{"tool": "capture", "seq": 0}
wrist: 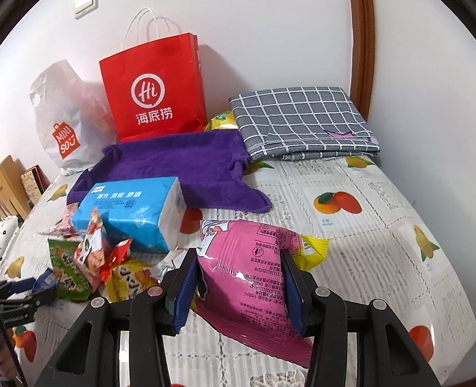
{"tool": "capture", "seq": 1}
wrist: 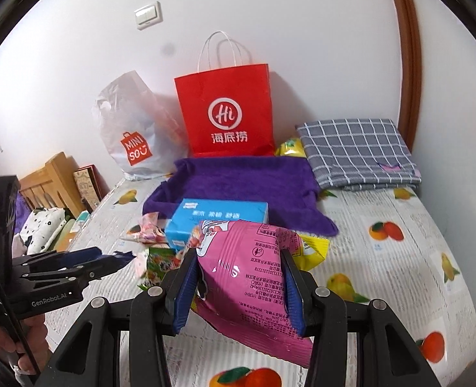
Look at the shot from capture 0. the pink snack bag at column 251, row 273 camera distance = 9 centimetres
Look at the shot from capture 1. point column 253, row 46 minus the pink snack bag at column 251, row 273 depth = 35 centimetres
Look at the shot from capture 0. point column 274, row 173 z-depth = 34 centimetres
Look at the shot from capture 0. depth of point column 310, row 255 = 12 centimetres
